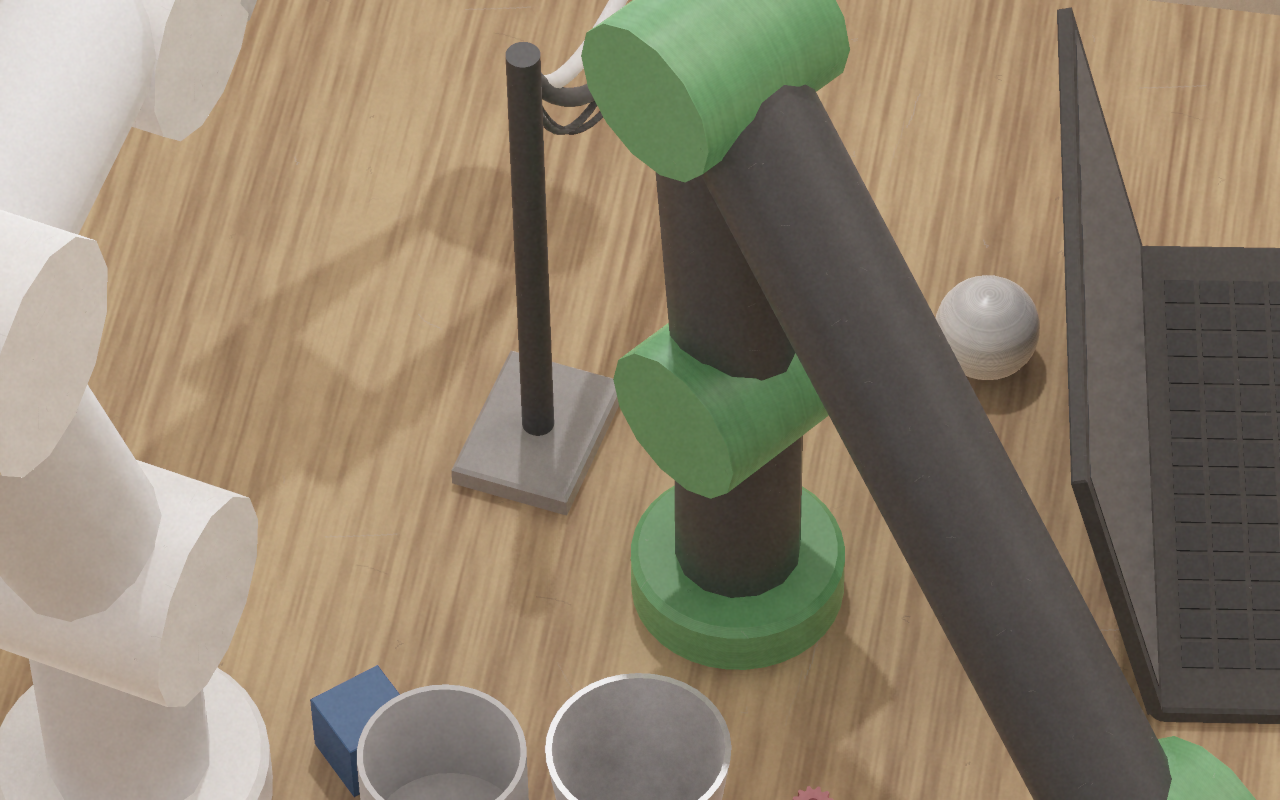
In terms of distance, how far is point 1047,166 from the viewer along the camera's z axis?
112.23 inches

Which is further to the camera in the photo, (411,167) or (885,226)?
(411,167)

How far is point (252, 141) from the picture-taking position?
286.9cm

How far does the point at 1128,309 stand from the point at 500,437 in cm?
34.1

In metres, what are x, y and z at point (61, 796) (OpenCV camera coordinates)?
(-0.290, 0.199, 2.542)

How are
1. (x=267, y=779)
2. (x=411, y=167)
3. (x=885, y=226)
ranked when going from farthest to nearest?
(x=411, y=167)
(x=267, y=779)
(x=885, y=226)

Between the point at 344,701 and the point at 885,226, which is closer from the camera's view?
the point at 885,226

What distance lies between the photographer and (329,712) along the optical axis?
2.567 metres

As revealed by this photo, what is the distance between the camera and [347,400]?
274.8 centimetres

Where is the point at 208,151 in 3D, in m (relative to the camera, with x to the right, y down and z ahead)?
(-0.244, -0.140, 2.865)

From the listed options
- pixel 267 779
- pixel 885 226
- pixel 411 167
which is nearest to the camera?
pixel 885 226

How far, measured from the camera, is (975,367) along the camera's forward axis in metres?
2.722

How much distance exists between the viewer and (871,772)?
258.8 centimetres

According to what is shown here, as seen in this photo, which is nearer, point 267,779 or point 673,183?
point 673,183

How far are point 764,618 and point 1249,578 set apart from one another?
25.8 cm

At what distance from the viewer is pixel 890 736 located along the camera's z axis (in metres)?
2.602

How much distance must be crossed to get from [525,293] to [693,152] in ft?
0.996

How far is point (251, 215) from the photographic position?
2834 mm

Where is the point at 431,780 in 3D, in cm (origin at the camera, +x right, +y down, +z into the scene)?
(-10.6, 19.4, 258.3)

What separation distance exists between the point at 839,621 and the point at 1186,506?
19.6 centimetres

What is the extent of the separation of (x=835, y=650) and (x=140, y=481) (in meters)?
0.450

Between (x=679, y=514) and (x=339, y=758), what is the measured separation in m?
0.214

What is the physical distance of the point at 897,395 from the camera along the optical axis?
2.357 meters
